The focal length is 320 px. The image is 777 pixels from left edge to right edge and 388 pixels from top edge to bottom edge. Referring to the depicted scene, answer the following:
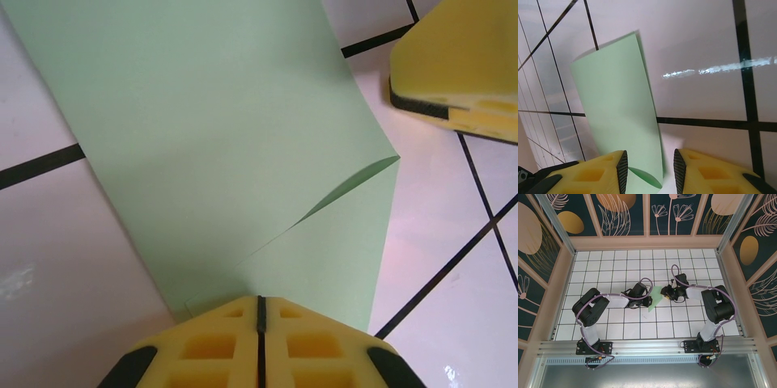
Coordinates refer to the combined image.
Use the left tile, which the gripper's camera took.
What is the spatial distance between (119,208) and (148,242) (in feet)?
0.038

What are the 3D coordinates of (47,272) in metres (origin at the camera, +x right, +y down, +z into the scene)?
(-0.050, 0.018, 0.075)

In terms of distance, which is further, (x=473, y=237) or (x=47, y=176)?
(x=473, y=237)

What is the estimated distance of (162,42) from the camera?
91 millimetres

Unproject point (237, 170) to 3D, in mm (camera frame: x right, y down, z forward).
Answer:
(-6, -8, 98)

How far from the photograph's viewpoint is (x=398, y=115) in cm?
13.2

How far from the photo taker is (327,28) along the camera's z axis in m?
0.119

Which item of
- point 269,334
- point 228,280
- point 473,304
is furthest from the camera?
point 473,304

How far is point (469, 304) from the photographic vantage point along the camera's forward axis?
143 mm

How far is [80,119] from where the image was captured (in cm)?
8.1

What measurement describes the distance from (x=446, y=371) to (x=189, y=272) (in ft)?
0.390

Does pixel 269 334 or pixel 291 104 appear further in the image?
pixel 291 104

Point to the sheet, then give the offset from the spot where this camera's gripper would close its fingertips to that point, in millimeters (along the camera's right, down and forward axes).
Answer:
[226, 137], offset (-11, -52, 4)

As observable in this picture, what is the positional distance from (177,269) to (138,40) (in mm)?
65

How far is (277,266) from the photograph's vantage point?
4.01 inches

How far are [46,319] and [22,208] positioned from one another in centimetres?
2.7

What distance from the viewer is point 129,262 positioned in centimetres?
8.3

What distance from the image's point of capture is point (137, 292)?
0.273 feet
